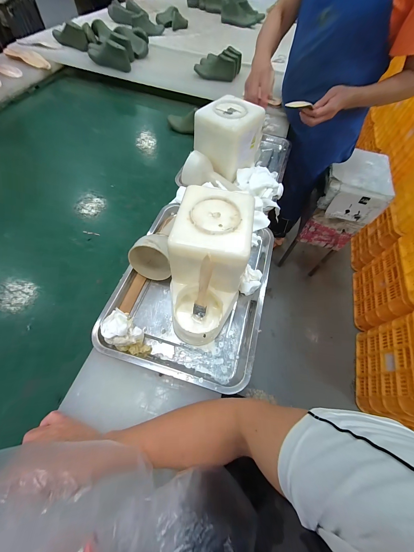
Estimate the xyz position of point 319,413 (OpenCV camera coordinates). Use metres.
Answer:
(0.114, 0.139, 0.214)

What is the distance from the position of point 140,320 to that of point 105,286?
157mm

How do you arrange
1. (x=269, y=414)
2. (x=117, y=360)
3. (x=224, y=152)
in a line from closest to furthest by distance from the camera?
(x=269, y=414) < (x=117, y=360) < (x=224, y=152)

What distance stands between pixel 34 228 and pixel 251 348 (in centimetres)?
63.2

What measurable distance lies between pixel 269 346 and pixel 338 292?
1.909ft

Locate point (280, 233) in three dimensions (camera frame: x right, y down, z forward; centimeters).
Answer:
(46.9, -27.3, 134.2)

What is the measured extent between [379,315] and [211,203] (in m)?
1.21

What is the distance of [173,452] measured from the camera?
28.8 centimetres

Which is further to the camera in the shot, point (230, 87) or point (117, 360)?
point (230, 87)

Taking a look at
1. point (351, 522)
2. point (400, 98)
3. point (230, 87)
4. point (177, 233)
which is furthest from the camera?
point (230, 87)

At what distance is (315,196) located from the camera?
43.46 inches

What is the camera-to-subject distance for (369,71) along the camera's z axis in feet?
1.93

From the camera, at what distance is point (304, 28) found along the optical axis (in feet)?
2.04

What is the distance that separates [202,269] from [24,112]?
1.07 metres

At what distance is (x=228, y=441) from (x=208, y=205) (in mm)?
356

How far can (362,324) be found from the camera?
1.22 m

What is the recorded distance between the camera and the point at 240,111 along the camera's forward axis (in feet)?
1.72

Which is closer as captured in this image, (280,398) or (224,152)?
(224,152)

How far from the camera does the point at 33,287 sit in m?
0.47

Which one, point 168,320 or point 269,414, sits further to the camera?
point 168,320

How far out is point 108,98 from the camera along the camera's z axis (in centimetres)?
87.9

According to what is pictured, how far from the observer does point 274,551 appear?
0.18 m

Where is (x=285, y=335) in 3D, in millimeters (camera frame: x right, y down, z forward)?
(433, 328, 1163)
